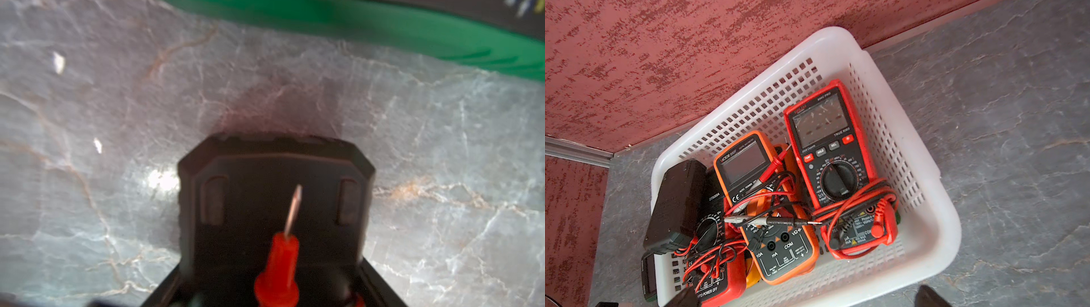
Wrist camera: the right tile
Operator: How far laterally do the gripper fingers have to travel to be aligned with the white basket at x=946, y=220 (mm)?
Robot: right 111 mm
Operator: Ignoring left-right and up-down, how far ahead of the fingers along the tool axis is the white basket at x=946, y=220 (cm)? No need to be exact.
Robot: about 8 cm
